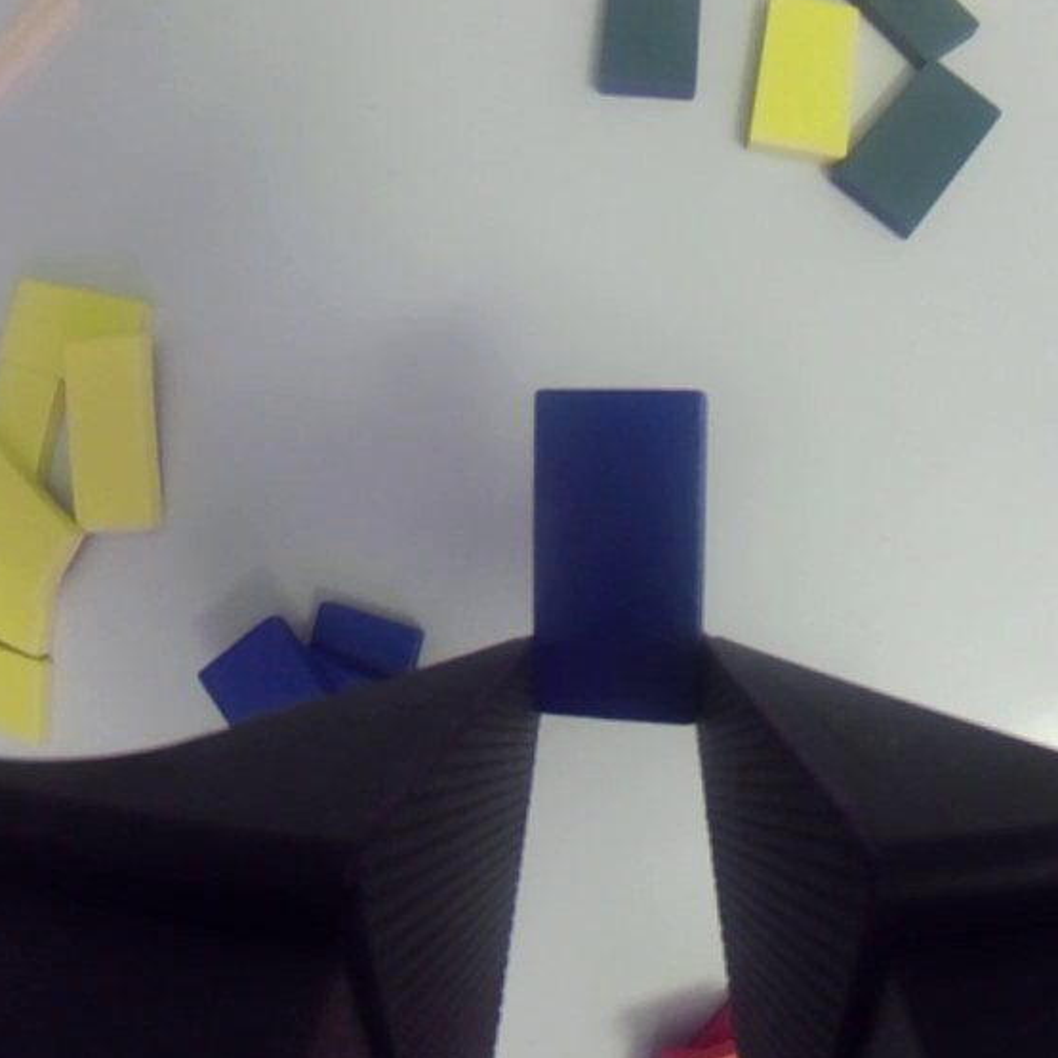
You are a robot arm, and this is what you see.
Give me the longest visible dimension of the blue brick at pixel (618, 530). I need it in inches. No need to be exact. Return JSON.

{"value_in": 2}

